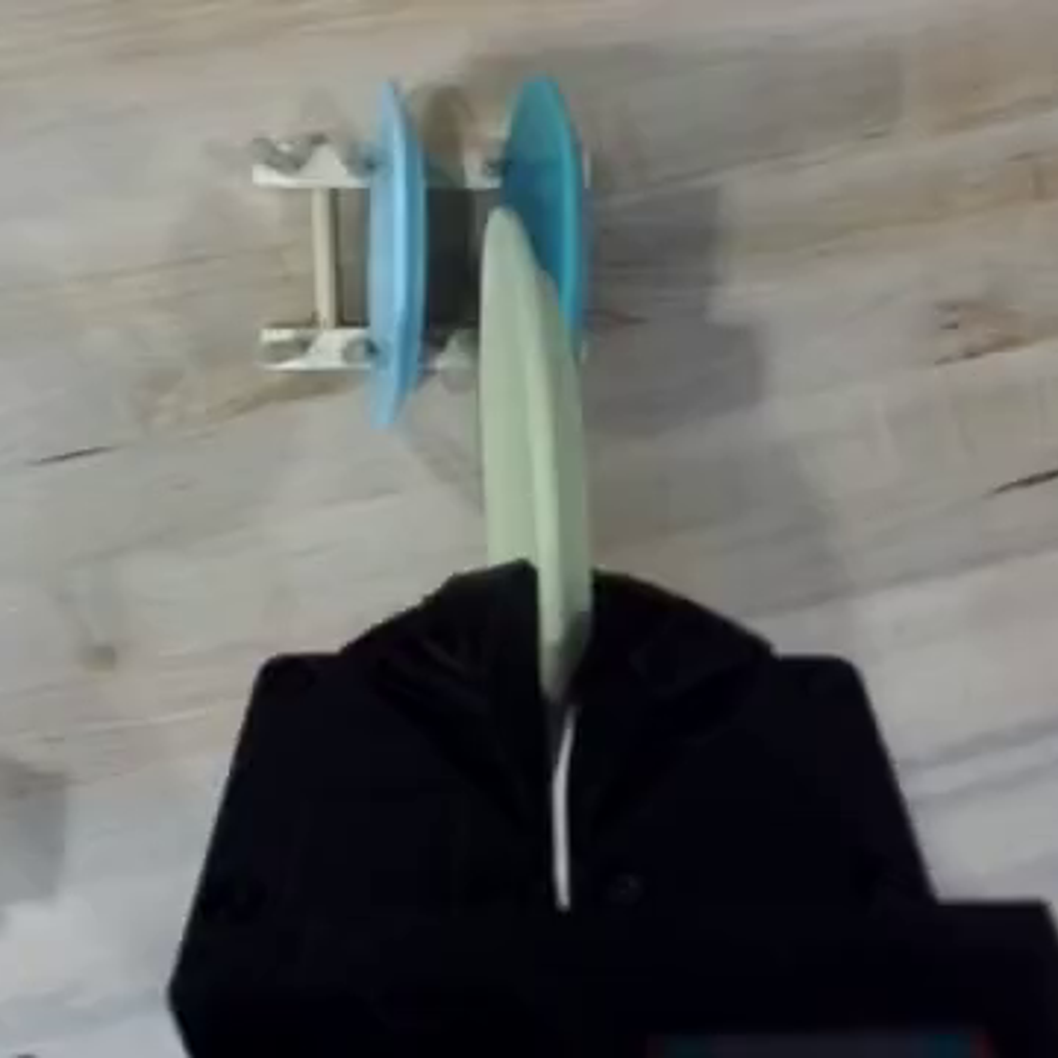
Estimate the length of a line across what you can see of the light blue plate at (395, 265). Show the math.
Real span ≈ 10.1 cm
Edges: (392, 424), (400, 95)
Apparent span = sqrt((400 - 392)^2 + (424 - 95)^2) = 329 px
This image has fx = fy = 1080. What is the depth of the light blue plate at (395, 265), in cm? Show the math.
Depth = focal length * real span / apparent span = 1080 * 10.1 / 329 = 33.2 cm
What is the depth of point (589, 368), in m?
0.439
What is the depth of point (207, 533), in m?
0.440
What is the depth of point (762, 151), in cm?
42.7
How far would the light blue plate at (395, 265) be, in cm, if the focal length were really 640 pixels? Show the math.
Depth = focal length * real span / apparent span = 640 * 10.1 / 329 = 19.6 cm
